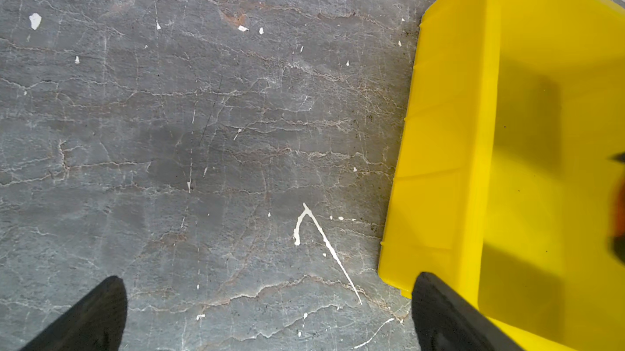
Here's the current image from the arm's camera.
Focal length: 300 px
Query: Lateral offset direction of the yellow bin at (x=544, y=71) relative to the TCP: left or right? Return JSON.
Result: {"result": "right"}
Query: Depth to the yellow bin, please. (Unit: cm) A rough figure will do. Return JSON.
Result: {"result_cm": 29}
